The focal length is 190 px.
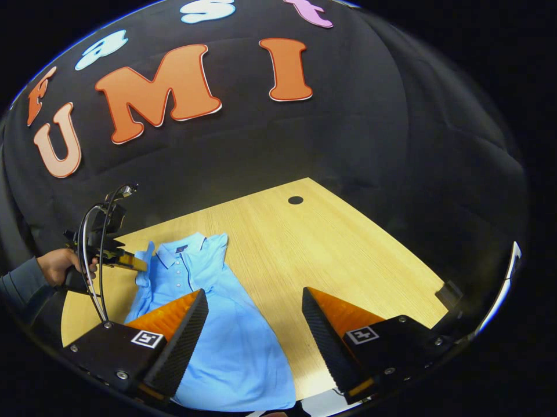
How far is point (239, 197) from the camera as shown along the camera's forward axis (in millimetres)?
708

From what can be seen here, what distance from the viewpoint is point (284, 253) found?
424 mm

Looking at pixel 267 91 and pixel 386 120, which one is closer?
pixel 267 91

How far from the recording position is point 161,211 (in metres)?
0.594

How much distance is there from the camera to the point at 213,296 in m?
0.322

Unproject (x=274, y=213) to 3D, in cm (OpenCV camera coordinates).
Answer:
(-1.3, 1.8, 59.1)

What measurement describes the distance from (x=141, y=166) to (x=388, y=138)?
866 mm

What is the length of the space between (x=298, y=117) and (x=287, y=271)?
53.3cm

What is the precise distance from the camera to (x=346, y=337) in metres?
0.067

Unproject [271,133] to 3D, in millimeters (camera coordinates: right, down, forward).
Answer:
(-16, -280, 566)

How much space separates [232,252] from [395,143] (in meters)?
0.710

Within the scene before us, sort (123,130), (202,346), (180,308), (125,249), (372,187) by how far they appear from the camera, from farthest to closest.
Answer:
(372,187)
(125,249)
(123,130)
(202,346)
(180,308)

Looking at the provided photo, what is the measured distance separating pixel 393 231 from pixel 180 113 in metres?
1.028

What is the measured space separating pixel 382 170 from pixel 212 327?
79.2 cm

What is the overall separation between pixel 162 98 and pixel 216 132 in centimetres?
21.2

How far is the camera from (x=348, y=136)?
64.3 centimetres

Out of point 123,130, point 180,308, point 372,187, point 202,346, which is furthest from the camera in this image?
point 372,187

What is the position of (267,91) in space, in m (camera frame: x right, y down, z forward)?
(-0.015, -0.402, 0.460)

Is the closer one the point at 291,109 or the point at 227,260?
the point at 227,260

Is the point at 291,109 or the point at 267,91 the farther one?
the point at 291,109

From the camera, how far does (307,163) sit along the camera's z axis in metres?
0.715

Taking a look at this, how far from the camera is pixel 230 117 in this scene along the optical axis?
0.477 meters

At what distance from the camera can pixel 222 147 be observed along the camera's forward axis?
537 millimetres
